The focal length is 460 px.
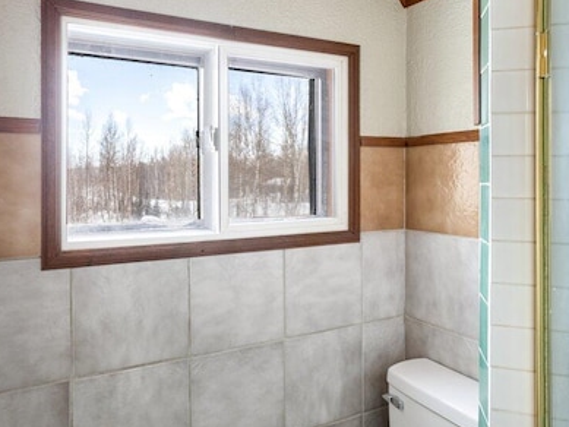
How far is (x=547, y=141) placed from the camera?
842 millimetres

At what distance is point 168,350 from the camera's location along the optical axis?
150 cm

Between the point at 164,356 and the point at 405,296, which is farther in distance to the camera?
the point at 405,296

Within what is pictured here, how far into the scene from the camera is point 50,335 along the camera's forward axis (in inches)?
51.9

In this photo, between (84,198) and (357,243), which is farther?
(357,243)

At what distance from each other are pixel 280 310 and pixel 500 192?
1.00 meters

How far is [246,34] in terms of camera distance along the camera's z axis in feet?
5.10

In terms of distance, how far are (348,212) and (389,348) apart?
1.94ft

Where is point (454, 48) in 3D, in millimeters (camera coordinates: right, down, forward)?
(626, -611, 1697)

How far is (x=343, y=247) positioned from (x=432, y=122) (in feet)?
1.98

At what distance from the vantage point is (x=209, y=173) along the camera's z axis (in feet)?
5.26

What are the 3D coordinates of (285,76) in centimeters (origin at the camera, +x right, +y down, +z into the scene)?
(0, -54, 177)

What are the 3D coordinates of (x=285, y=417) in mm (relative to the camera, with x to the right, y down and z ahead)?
(2, 734, 1721)

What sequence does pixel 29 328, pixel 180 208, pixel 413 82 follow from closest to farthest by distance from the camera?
1. pixel 29 328
2. pixel 180 208
3. pixel 413 82

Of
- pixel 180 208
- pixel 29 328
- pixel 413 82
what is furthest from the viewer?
pixel 413 82

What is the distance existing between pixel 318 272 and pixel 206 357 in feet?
1.66

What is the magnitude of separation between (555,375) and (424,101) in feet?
4.04

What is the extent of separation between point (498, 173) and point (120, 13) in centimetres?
114

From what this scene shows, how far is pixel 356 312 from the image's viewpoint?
1.86 m

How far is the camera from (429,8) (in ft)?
5.87

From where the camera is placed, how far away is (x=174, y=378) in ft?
4.96

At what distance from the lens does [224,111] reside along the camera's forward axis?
158 cm

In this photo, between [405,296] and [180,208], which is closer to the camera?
[180,208]
